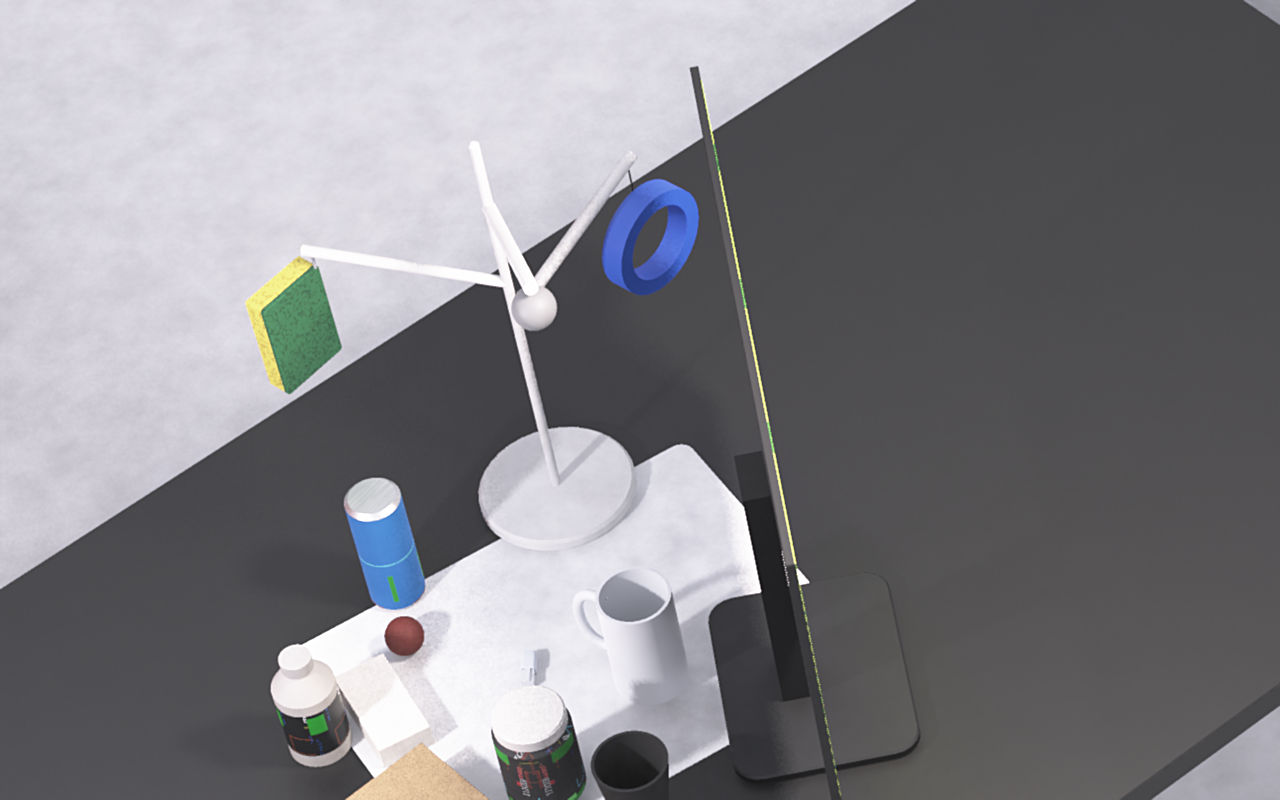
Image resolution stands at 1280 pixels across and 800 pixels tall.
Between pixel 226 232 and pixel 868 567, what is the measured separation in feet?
6.12

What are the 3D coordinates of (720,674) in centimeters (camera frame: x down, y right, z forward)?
(24.9, 7.3, 436.8)

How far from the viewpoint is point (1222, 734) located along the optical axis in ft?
13.97

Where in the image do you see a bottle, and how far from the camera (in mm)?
[310, 708], 4321 mm

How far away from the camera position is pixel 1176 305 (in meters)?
4.62

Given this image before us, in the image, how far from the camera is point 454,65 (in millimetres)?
6272

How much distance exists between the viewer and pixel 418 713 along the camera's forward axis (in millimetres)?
4369

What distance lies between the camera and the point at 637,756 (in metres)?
4.26

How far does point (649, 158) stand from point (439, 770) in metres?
1.91

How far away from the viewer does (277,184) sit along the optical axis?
6.17 m

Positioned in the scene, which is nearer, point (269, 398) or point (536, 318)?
point (536, 318)

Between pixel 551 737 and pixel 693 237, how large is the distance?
54.8 cm

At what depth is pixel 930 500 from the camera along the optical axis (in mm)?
4490

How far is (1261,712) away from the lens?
4.28 metres

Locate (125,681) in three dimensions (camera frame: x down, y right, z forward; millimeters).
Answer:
(263, -480, 4488)

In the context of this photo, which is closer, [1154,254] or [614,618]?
[614,618]

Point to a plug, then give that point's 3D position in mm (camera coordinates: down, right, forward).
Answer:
[528, 667], at (245, -102, 4406)

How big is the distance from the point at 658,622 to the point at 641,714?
110 millimetres
